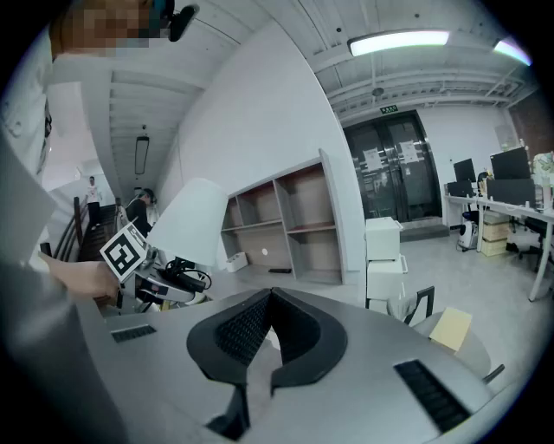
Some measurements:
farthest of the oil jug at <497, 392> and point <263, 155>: Not in the image
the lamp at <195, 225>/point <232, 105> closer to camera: lamp at <195, 225>
